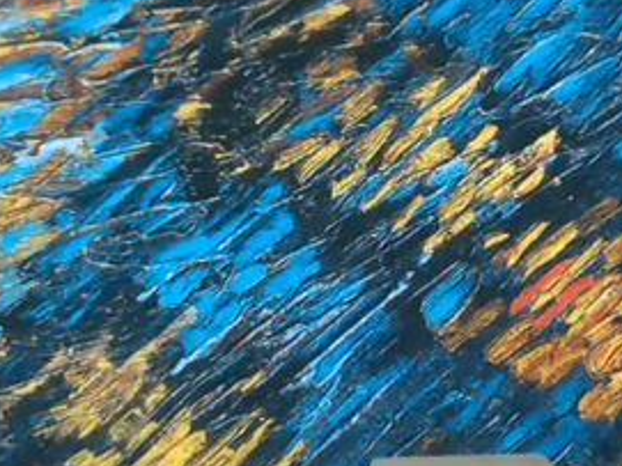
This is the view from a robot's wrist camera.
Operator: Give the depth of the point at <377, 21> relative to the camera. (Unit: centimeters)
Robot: 36.7 cm.
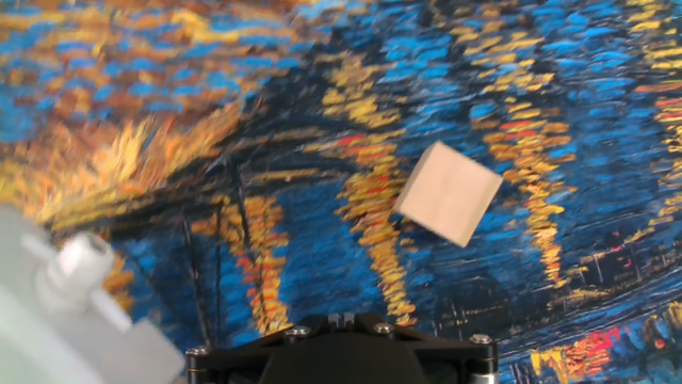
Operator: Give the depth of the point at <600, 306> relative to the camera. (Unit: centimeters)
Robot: 43.8 cm.
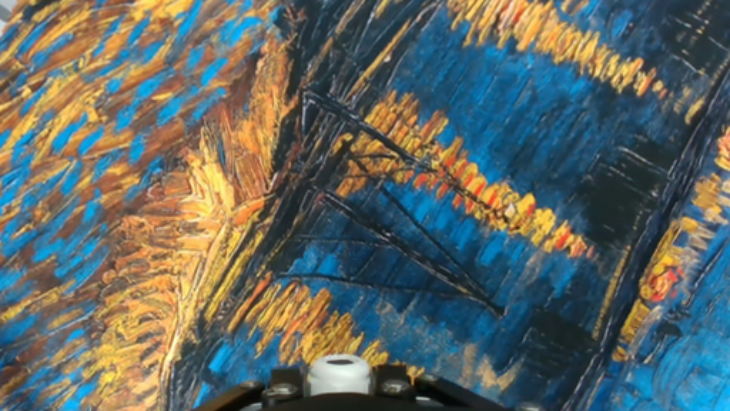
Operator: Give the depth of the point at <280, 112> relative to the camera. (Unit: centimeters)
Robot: 39.6 cm.
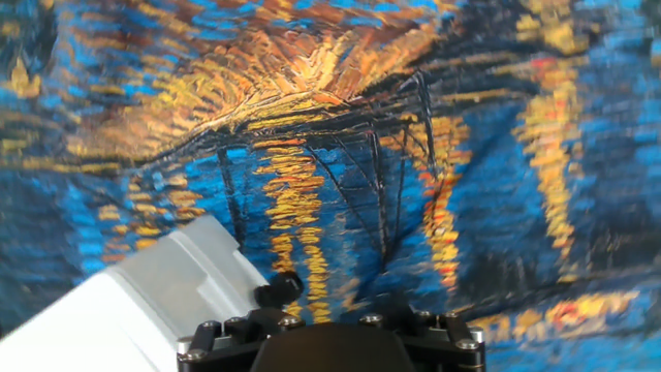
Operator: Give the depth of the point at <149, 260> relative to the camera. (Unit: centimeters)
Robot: 25.9 cm.
